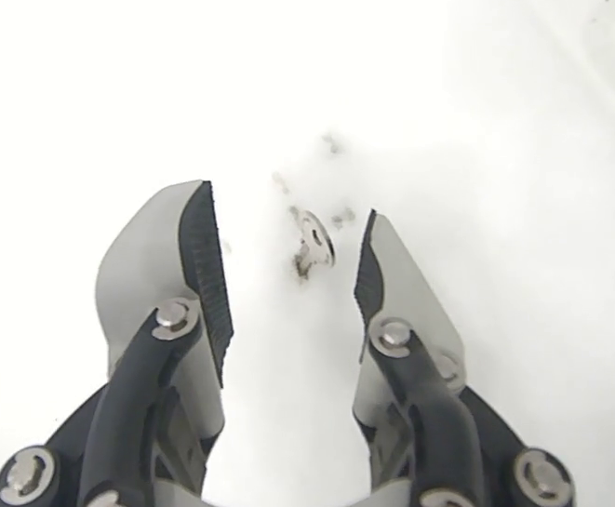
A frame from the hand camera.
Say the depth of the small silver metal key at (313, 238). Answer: Roughly 163 mm
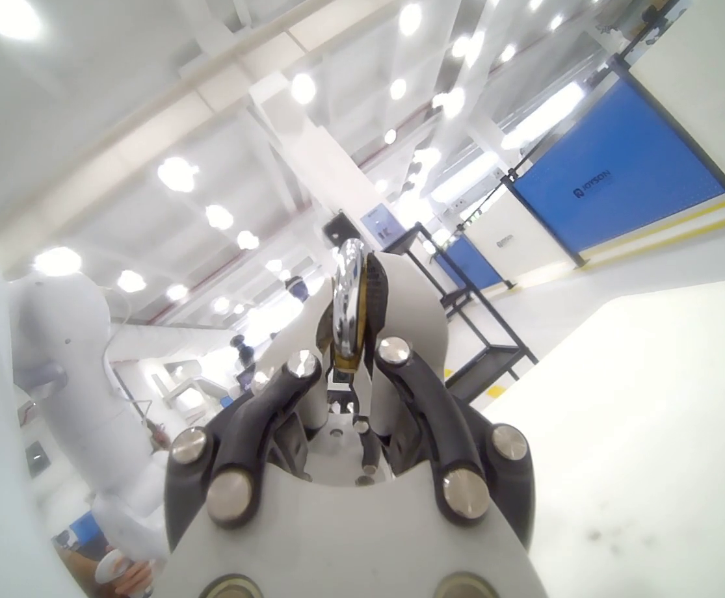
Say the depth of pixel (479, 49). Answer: Roughly 4267 mm
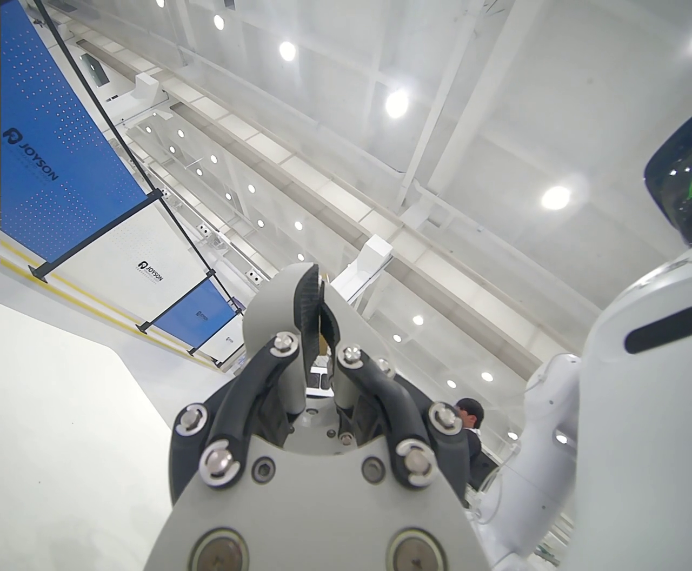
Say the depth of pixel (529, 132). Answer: Roughly 2877 mm
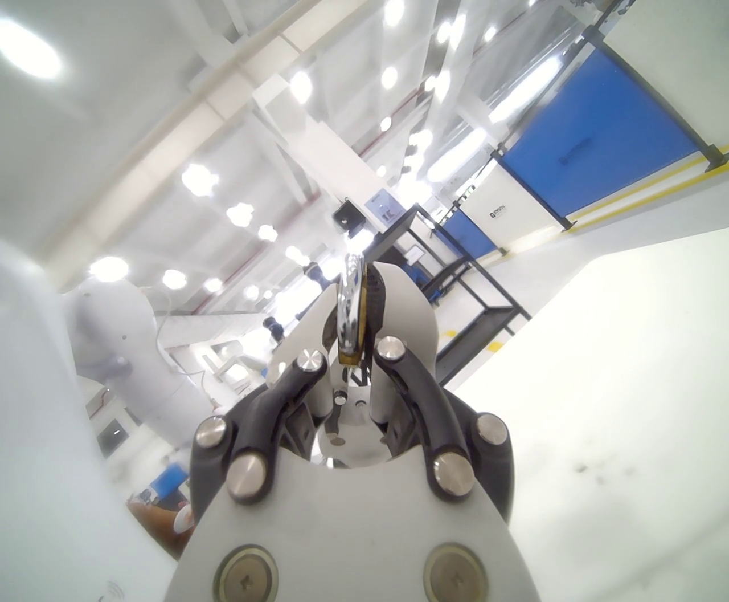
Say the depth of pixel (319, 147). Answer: Roughly 3452 mm
